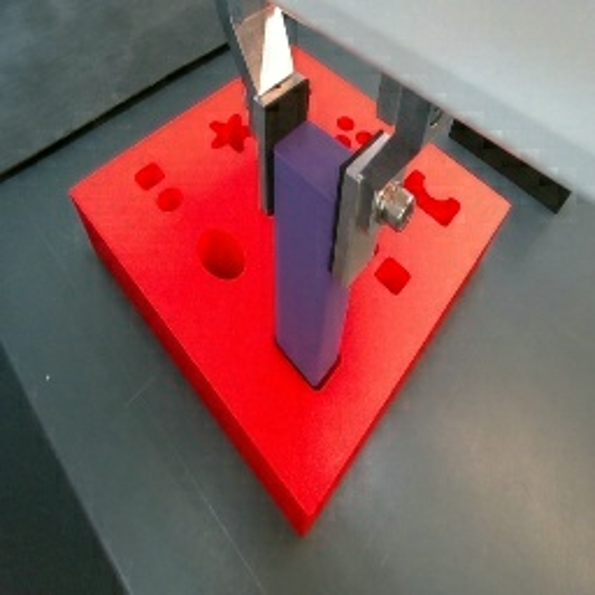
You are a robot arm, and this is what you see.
The camera is separated from the spot at <380, 296> by 22 cm.
The depth of the spot at <198, 370> is 20 cm.
The 3D distance between the spot at <26, 552> and the spot at <198, 370> comes to 9 cm.
Depth-wise, of the spot at <319, 66> and the spot at <289, 400>, the nearer is the spot at <289, 400>.
As the crow flies, the spot at <319, 66> to the spot at <380, 296> is 20 cm.
The range from the camera to the spot at <324, 112> is 30 cm.
